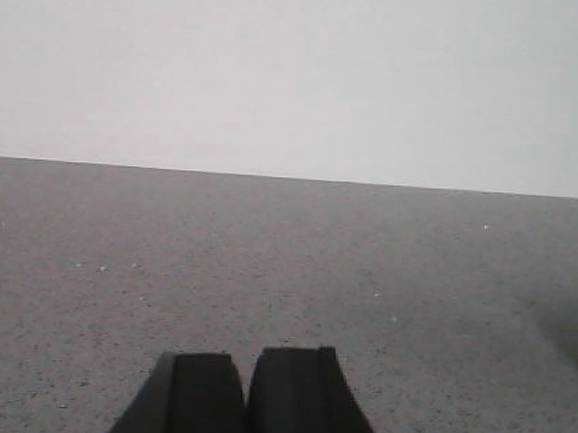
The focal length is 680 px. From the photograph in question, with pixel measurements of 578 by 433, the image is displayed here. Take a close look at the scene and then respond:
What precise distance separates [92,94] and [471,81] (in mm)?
384

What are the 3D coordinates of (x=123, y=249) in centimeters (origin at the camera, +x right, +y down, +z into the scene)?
(-12.2, 2.4, 49.3)

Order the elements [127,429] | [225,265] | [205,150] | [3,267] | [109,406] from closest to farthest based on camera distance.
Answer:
[127,429] < [109,406] < [3,267] < [225,265] < [205,150]

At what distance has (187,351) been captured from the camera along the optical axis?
35.5cm

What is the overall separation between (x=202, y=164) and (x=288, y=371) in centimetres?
62.0

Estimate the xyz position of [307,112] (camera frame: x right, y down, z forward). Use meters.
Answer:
(0.019, -0.108, 0.699)

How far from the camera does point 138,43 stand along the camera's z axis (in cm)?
66.8

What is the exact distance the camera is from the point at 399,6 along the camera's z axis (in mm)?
671

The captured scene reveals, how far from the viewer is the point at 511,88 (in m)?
0.70

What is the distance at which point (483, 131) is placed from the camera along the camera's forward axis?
0.71 meters

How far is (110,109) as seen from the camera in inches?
27.06

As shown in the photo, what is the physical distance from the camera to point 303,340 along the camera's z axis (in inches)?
15.35

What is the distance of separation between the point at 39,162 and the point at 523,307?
484 mm

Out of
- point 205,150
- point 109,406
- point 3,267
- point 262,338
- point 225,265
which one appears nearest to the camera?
point 109,406

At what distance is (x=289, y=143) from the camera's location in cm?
70.9

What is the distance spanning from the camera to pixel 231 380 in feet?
0.34

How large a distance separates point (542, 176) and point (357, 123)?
0.21 metres

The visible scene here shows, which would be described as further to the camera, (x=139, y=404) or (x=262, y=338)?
(x=262, y=338)

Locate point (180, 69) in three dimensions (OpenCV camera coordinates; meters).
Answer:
(-0.109, -0.149, 0.678)

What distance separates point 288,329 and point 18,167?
1.287ft

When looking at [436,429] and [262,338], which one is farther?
[262,338]

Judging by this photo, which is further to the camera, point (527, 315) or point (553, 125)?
point (553, 125)

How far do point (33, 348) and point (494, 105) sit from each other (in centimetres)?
52.8
